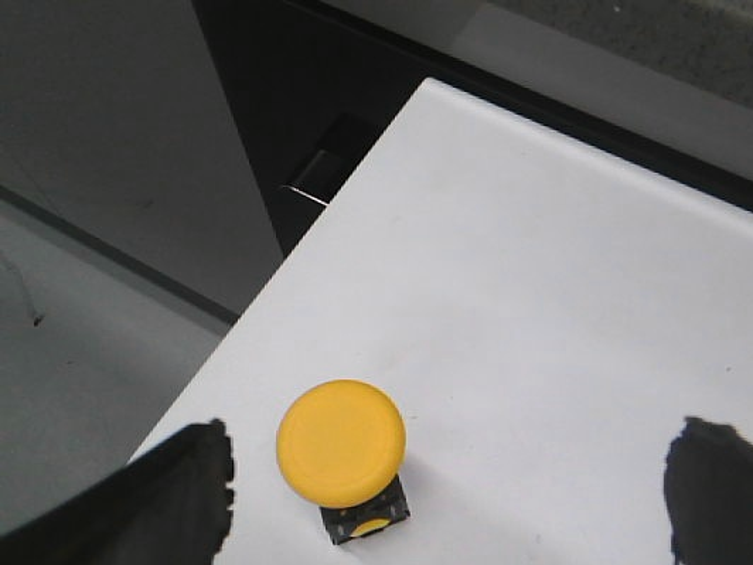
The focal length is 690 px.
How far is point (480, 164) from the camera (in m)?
0.36
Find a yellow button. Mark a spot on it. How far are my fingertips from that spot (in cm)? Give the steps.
Where the fingertips would meet: pixel (451, 509), depth ≈ 11.6 cm
Yellow button: pixel (341, 438), depth ≈ 20.5 cm
Ahead = object depth - fingertip depth = 20.5 - 11.6 = 8.9 cm
Right of the fingertips ≈ -3.3 cm
Down from the fingertips ≈ 0.4 cm
Distance = sqrt(ahead^2 + right^2 + down^2) = sqrt(8.9^2 + (-3.3)^2 + 0.4^2) = 9.5 cm
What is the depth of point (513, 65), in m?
0.38
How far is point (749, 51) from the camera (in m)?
0.30
